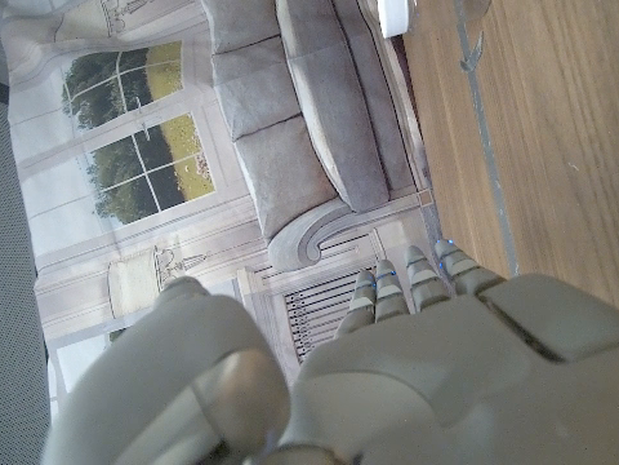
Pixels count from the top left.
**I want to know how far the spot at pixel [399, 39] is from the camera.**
I'd say 536 millimetres.

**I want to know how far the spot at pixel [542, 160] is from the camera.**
I'd say 165 millimetres.

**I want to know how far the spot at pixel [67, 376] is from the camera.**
I'd say 626 millimetres.

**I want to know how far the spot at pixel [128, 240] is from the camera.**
I'd say 641 millimetres.

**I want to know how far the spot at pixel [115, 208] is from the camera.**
I'd say 642 millimetres.

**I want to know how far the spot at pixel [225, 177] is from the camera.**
I'd say 592 millimetres.

